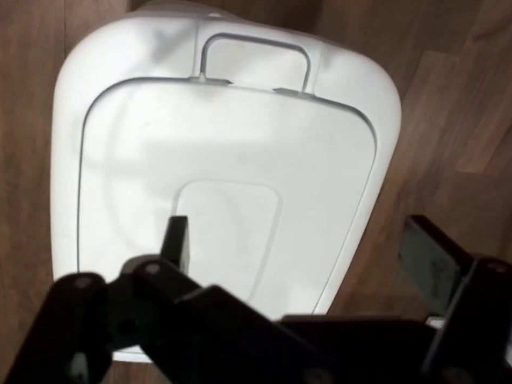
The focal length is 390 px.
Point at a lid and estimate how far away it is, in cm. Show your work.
Position in the image: (245, 158)
Edge pixels: (81, 158), (352, 220)
Span in pixels = √((352 − 81)² + (220 − 158)²) = 278 px
Physical span ≈ 26.7 cm
Depth = focal length × physical span / span in pixels = 390 × 26.7 / 278 = 37.5 cm
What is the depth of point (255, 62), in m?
0.31
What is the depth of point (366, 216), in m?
0.41
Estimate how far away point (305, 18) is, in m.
0.86
